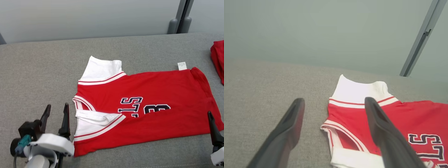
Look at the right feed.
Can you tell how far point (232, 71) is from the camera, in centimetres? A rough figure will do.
Maybe 35 cm.
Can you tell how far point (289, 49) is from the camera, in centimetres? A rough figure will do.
Maybe 72 cm.
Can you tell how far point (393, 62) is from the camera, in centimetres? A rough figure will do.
Maybe 81 cm.
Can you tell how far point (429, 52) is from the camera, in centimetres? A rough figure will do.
Maybe 81 cm.
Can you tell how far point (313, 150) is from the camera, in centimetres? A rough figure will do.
Maybe 21 cm.
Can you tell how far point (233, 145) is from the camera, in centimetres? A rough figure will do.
Maybe 20 cm.
